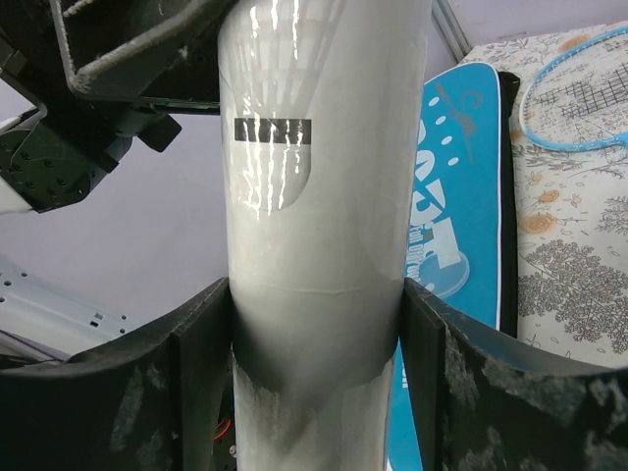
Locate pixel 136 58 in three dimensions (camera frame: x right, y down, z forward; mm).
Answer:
(-54, -54, 113)

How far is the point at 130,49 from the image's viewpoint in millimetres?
110

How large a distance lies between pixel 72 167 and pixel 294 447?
228 mm

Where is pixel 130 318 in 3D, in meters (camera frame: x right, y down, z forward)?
(-0.221, 0.093, 0.451)

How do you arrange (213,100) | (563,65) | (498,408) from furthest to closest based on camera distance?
(563,65)
(213,100)
(498,408)

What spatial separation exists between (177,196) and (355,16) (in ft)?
2.219

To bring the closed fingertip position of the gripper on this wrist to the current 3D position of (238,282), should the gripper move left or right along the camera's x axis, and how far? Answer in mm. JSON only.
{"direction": "left", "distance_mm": 23}

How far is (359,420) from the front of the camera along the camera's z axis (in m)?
0.125

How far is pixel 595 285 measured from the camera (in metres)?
0.328

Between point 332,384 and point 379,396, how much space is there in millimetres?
22

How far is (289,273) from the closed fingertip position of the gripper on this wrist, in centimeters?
4.4

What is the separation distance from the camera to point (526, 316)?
34.7 centimetres

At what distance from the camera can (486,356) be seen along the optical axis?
2.88 inches

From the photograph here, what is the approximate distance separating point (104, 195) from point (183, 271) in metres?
0.199

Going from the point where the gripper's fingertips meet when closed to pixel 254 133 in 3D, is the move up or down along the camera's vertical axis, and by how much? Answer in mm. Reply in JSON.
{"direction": "up", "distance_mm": 47}

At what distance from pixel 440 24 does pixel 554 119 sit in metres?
0.420

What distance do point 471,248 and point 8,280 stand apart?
489 millimetres

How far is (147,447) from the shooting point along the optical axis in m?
0.073

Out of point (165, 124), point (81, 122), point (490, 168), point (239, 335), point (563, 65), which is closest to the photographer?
point (239, 335)

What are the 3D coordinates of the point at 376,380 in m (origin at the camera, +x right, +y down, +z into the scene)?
(0.019, 0.046, 0.125)

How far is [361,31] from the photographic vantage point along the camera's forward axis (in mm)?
90

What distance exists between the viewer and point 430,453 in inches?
4.09

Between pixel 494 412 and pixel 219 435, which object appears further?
pixel 219 435

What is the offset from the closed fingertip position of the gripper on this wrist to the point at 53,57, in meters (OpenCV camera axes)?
(-0.149, -0.123, 0.068)

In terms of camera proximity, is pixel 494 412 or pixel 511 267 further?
pixel 511 267

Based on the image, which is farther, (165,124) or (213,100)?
(165,124)

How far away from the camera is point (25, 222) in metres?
0.625
